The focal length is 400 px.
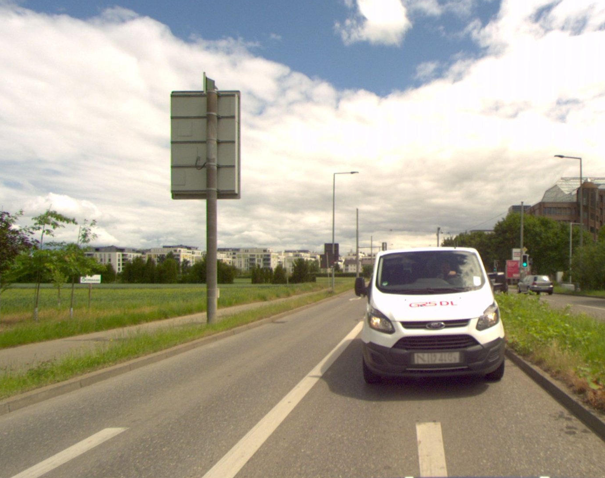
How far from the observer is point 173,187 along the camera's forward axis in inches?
570

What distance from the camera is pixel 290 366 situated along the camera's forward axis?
7.64 metres

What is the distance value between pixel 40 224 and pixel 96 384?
60.1 ft

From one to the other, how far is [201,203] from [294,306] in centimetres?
618

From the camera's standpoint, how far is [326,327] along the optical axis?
12.8 m

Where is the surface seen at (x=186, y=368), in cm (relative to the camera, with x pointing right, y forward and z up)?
(-202, 818, -246)

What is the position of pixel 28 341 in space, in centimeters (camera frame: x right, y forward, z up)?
(-846, 1570, -346)

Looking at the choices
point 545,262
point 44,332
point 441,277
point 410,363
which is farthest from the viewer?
point 545,262

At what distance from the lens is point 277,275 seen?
73.2 metres

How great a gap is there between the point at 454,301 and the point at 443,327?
1.98 feet

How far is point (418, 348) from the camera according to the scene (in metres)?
4.42

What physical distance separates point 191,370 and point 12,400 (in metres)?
2.44

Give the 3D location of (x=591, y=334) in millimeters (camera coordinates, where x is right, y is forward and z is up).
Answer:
(5002, 5834, -1626)

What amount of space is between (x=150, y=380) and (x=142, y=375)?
47 centimetres

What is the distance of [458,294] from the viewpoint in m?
5.12

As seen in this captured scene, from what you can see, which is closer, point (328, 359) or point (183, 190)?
point (328, 359)

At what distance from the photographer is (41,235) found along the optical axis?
2320 cm

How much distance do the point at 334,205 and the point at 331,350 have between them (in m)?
26.2

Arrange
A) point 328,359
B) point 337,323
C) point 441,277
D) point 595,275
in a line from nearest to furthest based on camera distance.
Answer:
point 441,277
point 328,359
point 337,323
point 595,275

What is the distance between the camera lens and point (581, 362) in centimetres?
465

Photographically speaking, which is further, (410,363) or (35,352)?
(35,352)

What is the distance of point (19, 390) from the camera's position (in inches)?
264

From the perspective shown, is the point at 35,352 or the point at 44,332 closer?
the point at 35,352
